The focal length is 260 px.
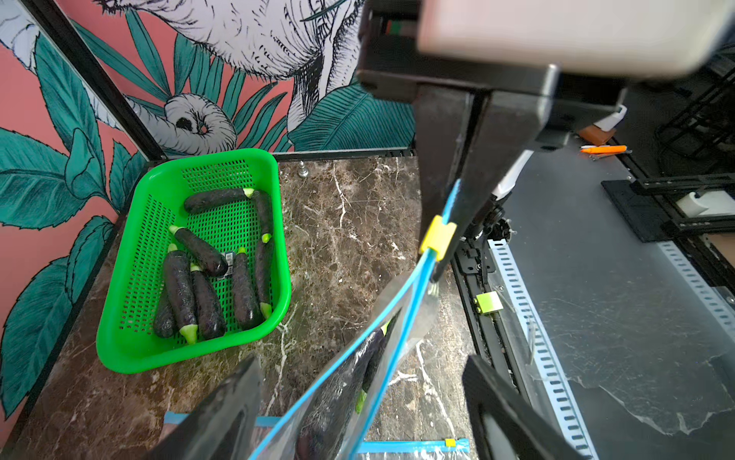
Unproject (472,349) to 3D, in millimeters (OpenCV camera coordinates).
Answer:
(192, 204, 443)

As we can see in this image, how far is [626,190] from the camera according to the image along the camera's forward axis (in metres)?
0.633

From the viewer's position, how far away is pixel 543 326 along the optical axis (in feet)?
1.525

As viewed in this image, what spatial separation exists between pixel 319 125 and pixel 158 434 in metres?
0.648

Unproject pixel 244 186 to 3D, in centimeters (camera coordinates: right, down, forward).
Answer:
(-27.1, -8.0, 60.2)

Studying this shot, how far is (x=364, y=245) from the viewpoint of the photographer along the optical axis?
54.7 centimetres

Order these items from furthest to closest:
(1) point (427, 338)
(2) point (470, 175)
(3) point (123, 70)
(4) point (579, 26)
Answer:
(3) point (123, 70), (1) point (427, 338), (2) point (470, 175), (4) point (579, 26)

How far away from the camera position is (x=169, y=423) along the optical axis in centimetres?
38.0

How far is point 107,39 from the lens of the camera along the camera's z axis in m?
0.516

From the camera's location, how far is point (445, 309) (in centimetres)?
47.9

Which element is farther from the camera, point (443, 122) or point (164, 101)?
point (164, 101)

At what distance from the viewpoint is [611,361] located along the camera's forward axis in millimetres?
436

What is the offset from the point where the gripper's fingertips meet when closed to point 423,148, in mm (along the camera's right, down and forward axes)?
(23, -76, 0)

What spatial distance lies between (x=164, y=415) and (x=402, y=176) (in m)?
0.613

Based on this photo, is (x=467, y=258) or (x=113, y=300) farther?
(x=467, y=258)

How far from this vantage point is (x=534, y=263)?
1.745ft

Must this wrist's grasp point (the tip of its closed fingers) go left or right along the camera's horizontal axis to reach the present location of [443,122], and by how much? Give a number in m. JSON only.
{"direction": "right", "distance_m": 0.029}

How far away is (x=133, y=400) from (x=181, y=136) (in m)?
0.583

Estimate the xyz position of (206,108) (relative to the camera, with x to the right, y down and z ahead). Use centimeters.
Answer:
(-38.4, -26.7, 64.3)

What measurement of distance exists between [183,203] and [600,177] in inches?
39.87

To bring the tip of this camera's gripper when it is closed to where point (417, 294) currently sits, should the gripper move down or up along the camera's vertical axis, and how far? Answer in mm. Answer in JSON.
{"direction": "up", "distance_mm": 26}

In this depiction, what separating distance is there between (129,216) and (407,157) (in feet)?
1.978

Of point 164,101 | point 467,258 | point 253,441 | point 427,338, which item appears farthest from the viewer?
point 164,101

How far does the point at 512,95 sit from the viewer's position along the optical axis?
0.079 m

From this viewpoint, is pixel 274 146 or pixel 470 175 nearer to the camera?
pixel 470 175

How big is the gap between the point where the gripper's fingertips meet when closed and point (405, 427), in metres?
0.379

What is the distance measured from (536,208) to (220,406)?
0.708m
